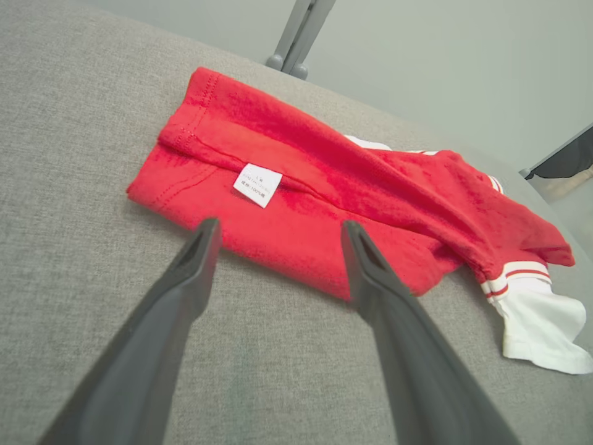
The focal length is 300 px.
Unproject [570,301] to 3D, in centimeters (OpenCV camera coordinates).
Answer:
(25.1, 7.3, 28.7)

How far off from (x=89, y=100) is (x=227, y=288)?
159 mm

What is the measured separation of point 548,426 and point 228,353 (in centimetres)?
26.2

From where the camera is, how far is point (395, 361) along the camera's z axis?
0.07m

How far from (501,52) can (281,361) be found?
0.97 metres

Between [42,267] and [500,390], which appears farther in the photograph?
[500,390]

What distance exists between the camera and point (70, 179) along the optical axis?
0.500 ft

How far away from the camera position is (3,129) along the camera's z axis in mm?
149

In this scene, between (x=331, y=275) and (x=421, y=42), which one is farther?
(x=421, y=42)

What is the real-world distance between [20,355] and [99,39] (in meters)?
0.25

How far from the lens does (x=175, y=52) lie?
27.7cm

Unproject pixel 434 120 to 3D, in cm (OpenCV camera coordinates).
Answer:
(41.9, -31.2, 93.1)

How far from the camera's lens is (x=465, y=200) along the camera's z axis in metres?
0.27

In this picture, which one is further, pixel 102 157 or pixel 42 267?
pixel 102 157

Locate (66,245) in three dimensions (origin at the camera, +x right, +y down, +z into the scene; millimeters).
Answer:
(-112, 11, 135)

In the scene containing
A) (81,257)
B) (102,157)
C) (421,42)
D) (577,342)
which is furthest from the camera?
(421,42)

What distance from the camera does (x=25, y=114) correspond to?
0.523ft

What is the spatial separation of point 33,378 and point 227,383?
0.262ft

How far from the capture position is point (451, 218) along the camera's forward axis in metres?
0.24

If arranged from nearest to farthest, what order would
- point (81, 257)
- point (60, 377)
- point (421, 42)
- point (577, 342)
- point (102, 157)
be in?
point (60, 377) < point (81, 257) < point (102, 157) < point (577, 342) < point (421, 42)

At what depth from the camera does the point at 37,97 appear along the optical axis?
0.17 m

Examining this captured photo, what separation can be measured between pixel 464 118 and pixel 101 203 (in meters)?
1.05

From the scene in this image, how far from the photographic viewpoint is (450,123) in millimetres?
954
